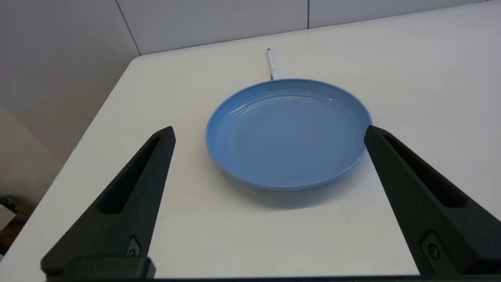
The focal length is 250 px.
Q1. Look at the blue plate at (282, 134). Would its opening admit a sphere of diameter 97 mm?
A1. Yes

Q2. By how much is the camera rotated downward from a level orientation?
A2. 43°

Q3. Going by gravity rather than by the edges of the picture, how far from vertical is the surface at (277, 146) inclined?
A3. 88°

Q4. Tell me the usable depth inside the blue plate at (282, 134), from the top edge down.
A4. 23 mm

